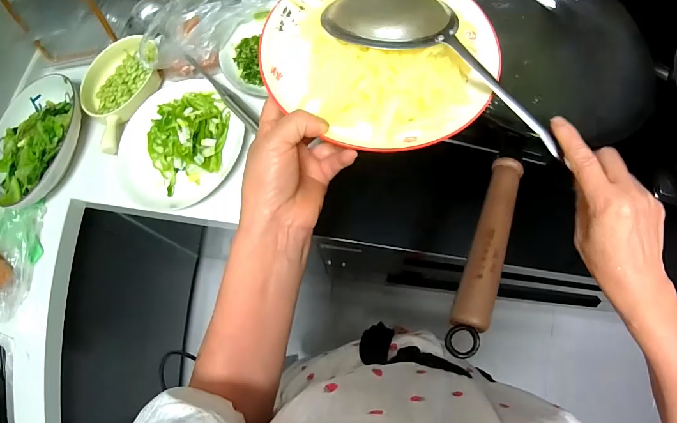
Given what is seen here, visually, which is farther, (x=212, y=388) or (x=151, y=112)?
(x=151, y=112)

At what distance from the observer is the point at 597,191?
225 millimetres

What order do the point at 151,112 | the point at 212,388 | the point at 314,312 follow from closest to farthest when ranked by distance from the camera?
the point at 212,388 < the point at 151,112 < the point at 314,312

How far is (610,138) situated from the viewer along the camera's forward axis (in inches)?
15.03

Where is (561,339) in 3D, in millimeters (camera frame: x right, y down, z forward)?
(784, 455, 1184)

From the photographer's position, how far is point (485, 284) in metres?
0.279

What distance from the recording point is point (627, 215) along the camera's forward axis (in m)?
0.213

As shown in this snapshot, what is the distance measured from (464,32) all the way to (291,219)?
9.14 inches

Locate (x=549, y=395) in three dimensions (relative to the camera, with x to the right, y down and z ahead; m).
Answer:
(0.714, 0.642, 1.115)

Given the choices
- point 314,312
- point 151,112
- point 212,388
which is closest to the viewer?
point 212,388

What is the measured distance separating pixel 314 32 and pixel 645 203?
30.5 centimetres

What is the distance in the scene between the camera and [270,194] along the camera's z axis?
0.873 feet

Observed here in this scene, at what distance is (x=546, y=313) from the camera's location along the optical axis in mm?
1232

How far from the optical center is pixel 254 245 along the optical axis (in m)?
0.270

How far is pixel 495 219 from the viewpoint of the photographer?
0.982 feet

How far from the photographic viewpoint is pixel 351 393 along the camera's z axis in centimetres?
24.3

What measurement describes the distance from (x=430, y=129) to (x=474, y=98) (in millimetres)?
49

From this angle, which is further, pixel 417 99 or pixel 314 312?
pixel 314 312

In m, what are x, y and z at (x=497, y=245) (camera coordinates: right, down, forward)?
(0.124, 0.026, 0.291)

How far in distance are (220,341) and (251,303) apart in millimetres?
39

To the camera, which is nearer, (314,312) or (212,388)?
(212,388)

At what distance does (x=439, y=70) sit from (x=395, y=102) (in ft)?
0.148

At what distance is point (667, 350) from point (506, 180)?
0.648ft
